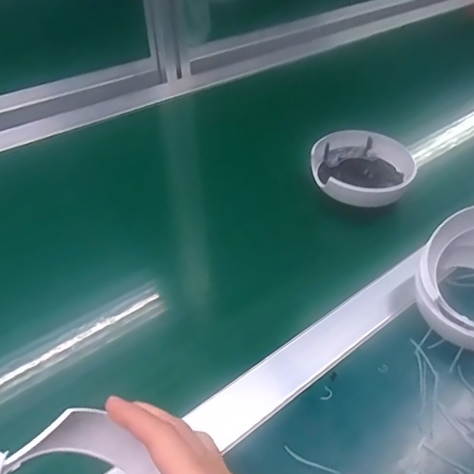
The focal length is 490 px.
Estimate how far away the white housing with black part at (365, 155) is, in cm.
56.4
